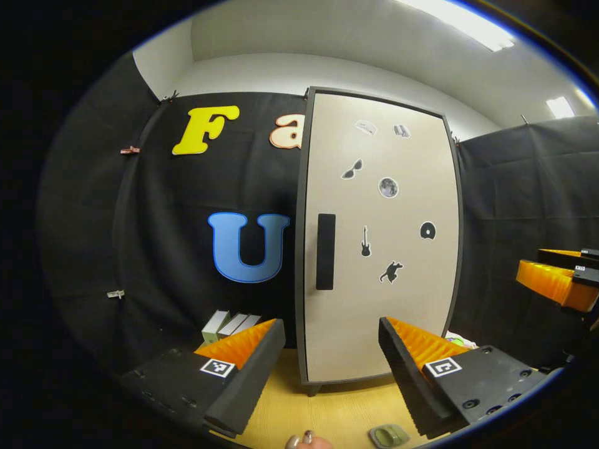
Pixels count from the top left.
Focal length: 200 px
The estimated depth of the spot at pixel (x=351, y=297) from the camera is 35.2cm.
The spot at pixel (x=324, y=144) has a depth from the camera of 37.3cm.
Between the spot at pixel (x=212, y=252) and the spot at pixel (x=429, y=290), the one lying at greater depth is the spot at pixel (x=212, y=252).
The camera sees the spot at pixel (x=315, y=347) at a depth of 35.0cm.
In this image, the depth of the spot at pixel (x=499, y=231) is roughly 72.4cm.
The camera sees the spot at pixel (x=452, y=217) at a depth of 36.3cm.
The vector from the spot at pixel (x=452, y=217) to the spot at pixel (x=315, y=347) has a length of 45.6cm.
